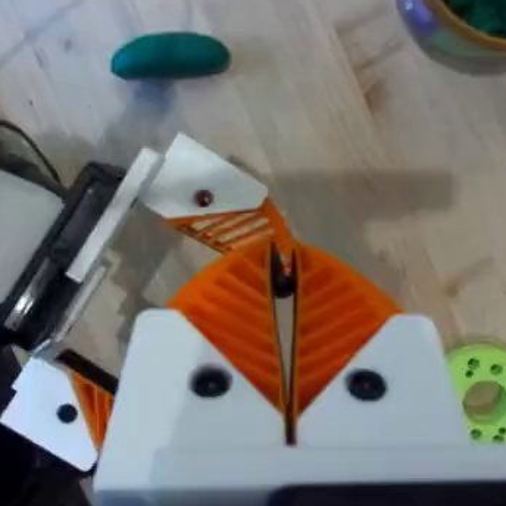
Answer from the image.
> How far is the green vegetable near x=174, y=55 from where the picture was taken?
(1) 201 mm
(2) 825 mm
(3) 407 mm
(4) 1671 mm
3
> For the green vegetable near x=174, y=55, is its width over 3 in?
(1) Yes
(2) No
2
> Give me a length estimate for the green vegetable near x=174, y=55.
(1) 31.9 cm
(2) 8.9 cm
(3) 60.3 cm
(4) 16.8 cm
2
